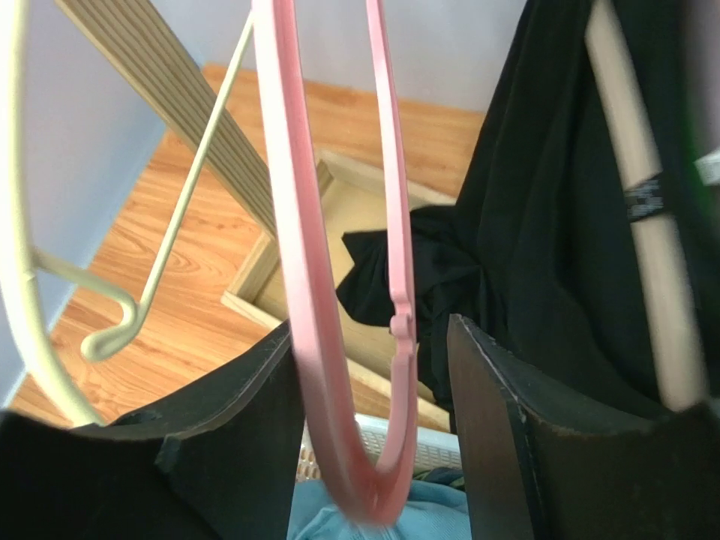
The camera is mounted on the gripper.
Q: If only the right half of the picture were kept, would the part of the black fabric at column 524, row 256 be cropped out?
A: no
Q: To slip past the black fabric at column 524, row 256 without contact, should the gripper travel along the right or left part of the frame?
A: left
